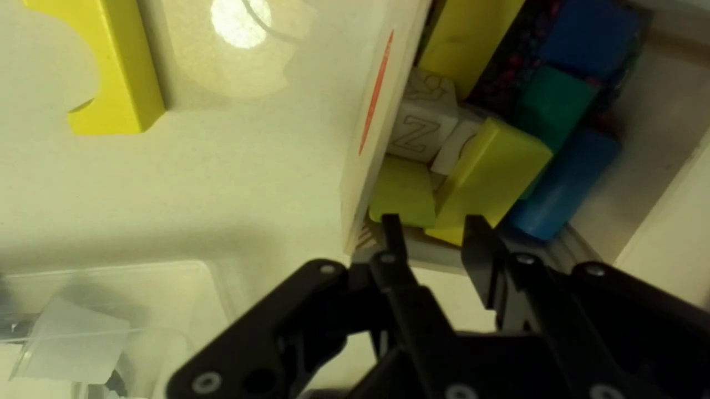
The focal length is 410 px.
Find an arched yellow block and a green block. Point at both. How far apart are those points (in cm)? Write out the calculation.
Arched yellow block: pixel (128, 72), depth ~ 16.7 cm
Green block: pixel (554, 105), depth ~ 17.6 cm
Gap in the image plane ~ 18.0 cm
Depth gap = 17.6 - 16.7 = 0.9 cm
Total distance = sqrt(gap in the image plane**2 + depth gap**2) = sqrt(18.0**2 + 0.9**2) = 18.0 cm
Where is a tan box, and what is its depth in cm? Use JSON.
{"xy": [358, 194], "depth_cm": 16.9}
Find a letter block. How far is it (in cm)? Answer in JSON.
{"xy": [418, 130], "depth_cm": 17.4}
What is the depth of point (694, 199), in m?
0.250
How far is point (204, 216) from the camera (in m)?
0.236
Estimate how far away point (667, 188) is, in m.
0.172
